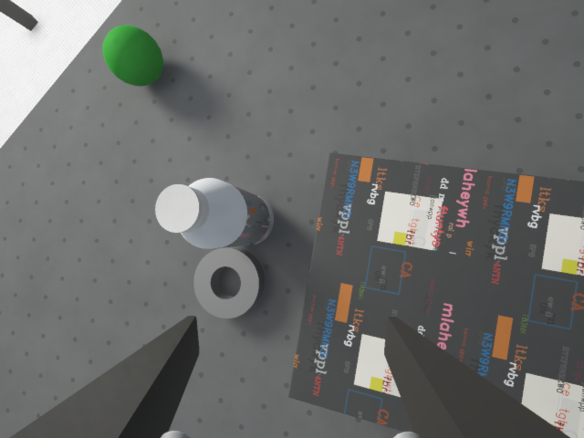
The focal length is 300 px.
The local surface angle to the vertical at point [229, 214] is 28 deg.
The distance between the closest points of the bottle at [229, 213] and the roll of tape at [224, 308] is 0.004 metres.
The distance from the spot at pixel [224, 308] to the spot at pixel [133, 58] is 0.263 metres.
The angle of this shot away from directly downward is 12 deg.
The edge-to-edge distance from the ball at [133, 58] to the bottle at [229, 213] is 0.156 metres.
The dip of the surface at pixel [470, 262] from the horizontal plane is 0 deg.
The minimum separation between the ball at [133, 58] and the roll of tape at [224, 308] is 0.195 metres.
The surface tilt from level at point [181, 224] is 1 deg.
